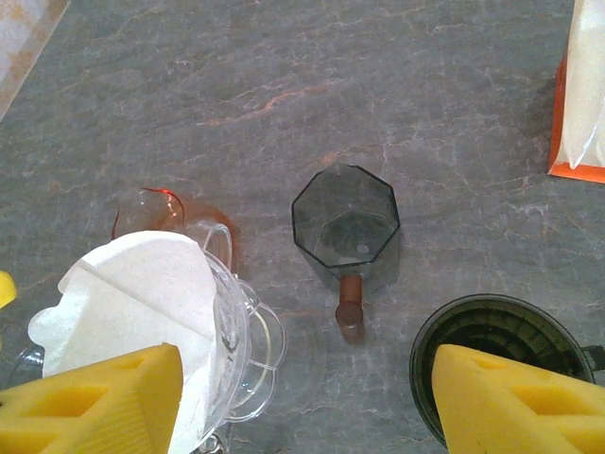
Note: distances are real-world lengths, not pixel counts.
- Estimate the distance that separates pixel (538, 337) and pixel (401, 92).
- About 11.3 in
- What's the depth to pixel (377, 421)?
- About 12.2 in
- Depth check: is pixel (401, 92) in front of pixel (538, 337) from the camera's point of view?
- No
- Give me the depth of pixel (337, 228).
- About 10.9 in
- What's the range from the camera to pixel (496, 440)?
- About 2.5 in
- how far pixel (207, 106) from pixel (496, 440)
- About 19.2 in
